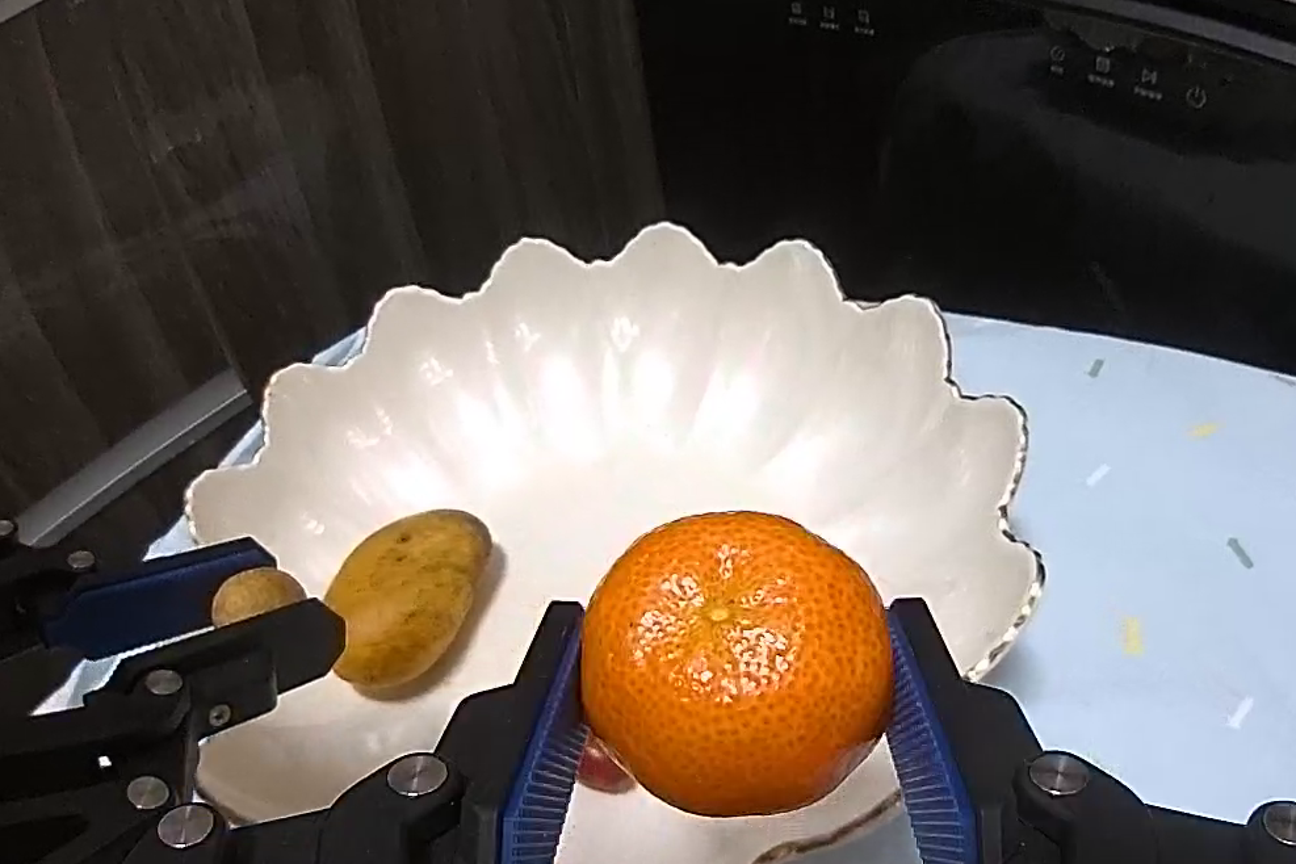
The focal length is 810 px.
Considering only the image's vertical axis, to reach the wide white scalloped bowl at column 573, row 401, which way does the small orange mandarin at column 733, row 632 need to move?
1. down
2. up
=> 2.
Tell me whether the small orange mandarin has to head closer to the camera or farther from the camera to reach the wide white scalloped bowl at column 573, row 401.
1. closer
2. farther
=> 2.
Considering only width, is the small orange mandarin narrow enough to pass between fingers opened to 7cm?
1. Yes
2. No
=> 1.
